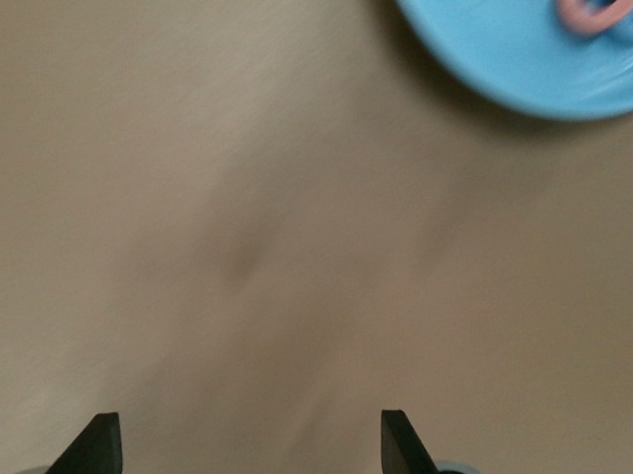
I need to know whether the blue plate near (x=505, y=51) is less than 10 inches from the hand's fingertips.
Yep
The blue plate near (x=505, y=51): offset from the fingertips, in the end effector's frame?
4.7 inches right, then 6.0 inches up, then 2.5 inches forward
